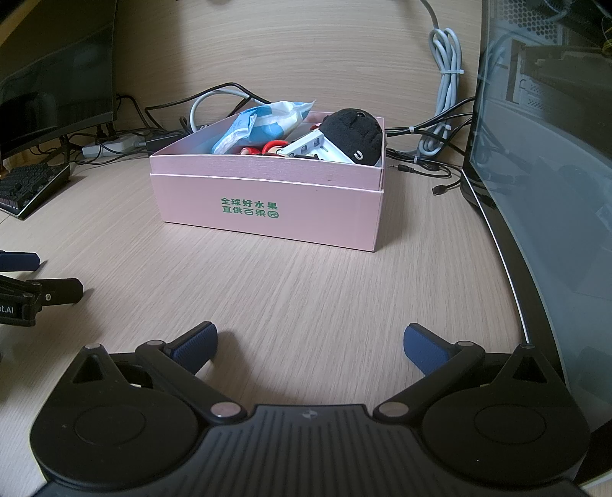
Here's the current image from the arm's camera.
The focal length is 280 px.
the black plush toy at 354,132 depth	23.1 centimetres
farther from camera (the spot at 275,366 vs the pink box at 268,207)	The pink box at 268,207
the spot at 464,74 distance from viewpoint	27.4 centimetres
